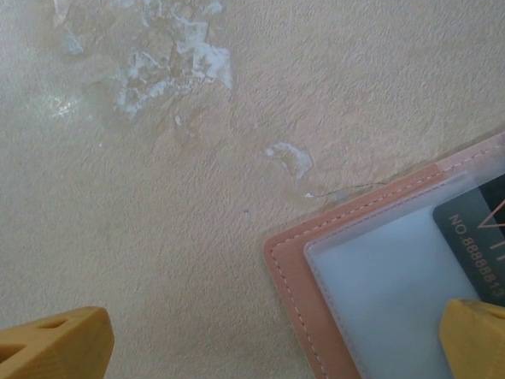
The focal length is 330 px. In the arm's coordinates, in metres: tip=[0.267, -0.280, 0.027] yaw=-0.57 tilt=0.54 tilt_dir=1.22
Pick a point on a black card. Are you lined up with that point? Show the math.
Black card: pixel (490, 225)
Going straight down, the gripper lands at: (277, 307)
Error right in the picture ~ 0.059 m
Error up in the picture ~ 0.026 m
Picture right, in the arm's axes = (cos(yaw), sin(yaw)) = (cos(-0.57), sin(-0.57)) = (0.842, -0.540)
Picture up, in the arm's axes = (-sin(yaw), cos(yaw)) = (0.540, 0.842)
Move = error right * picture right + error up * picture up = 0.059 * (0.842, -0.540) + 0.026 * (0.540, 0.842) = (0.064, -0.010) m
Goal = tip + move = (0.267, -0.280) + (0.064, -0.010) = (0.331, -0.290) m
Distance to move = sqrt(0.064**2 + (-0.010)**2) = 0.065 m
Lined up (within 0.02 m)? 0.065 >= 0.02, so no
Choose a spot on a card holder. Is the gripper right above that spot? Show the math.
Card holder: pixel (363, 308)
Going straight down, the gripper lands at: (277, 307)
Error right in the picture ~ 0.026 m
Error up in the picture ~ 0.001 m
Picture right, in the arm's axes = (cos(yaw), sin(yaw)) = (cos(-0.57), sin(-0.57)) = (0.842, -0.540)
Picture up, in the arm's axes = (-sin(yaw), cos(yaw)) = (0.540, 0.842)
Move = error right * picture right + error up * picture up = 0.026 * (0.842, -0.540) + 0.001 * (0.540, 0.842) = (0.022, -0.013) m
Goal = tip + move = (0.267, -0.280) + (0.022, -0.013) = (0.289, -0.293) m
Distance to move = sqrt(0.022**2 + (-0.013)**2) = 0.026 m
Lined up (within 0.02 m)? 0.026 >= 0.02, so no
